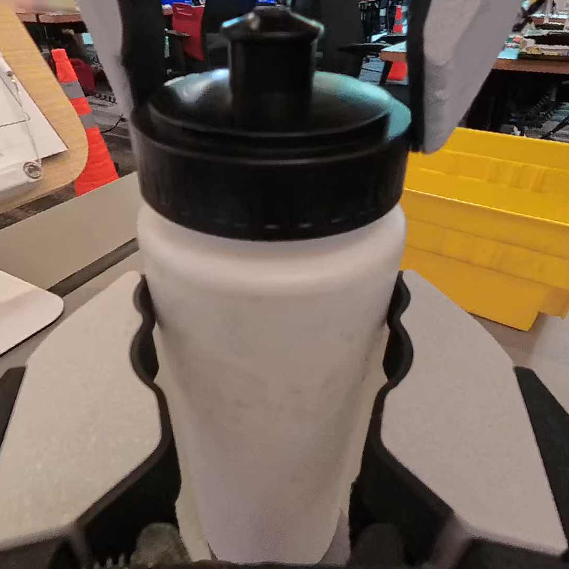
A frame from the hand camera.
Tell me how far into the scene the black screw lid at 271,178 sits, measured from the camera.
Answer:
Its depth is about 0.078 m.
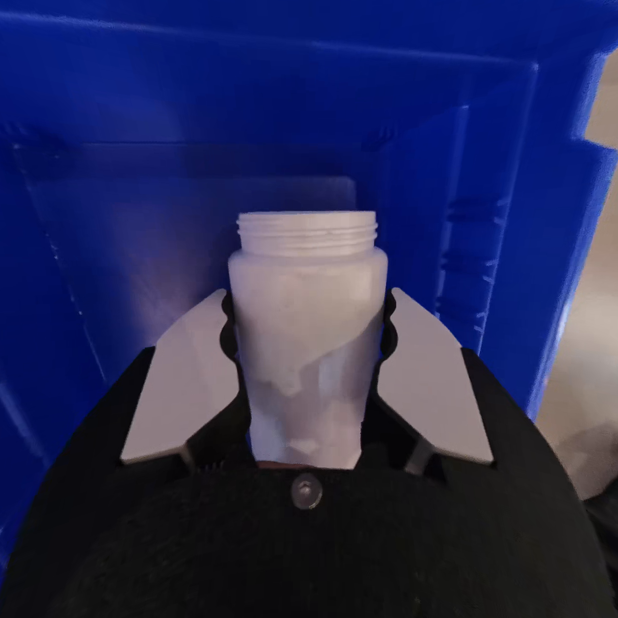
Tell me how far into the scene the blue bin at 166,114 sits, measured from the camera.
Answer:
Its depth is about 0.102 m.
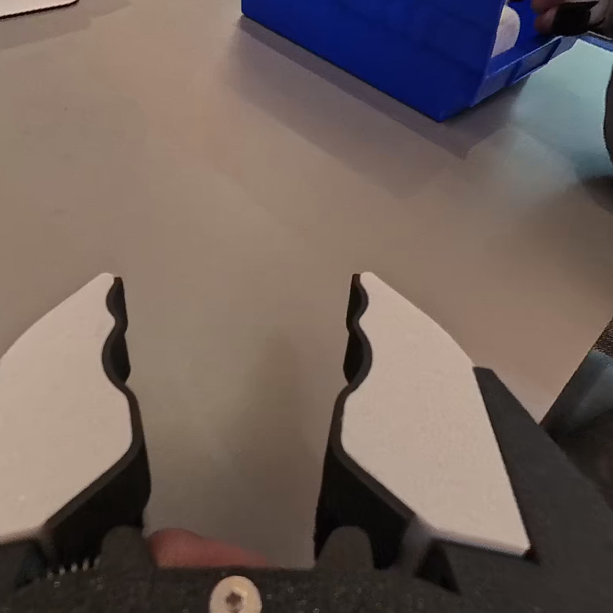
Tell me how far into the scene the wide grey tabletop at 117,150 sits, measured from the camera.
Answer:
Its depth is about 0.297 m.
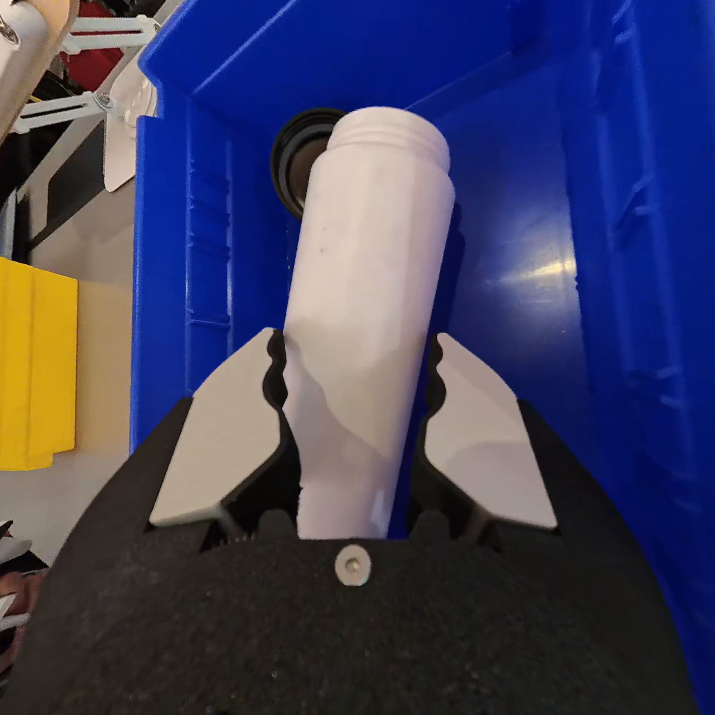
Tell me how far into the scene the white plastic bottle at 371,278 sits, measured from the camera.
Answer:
Its depth is about 0.121 m.
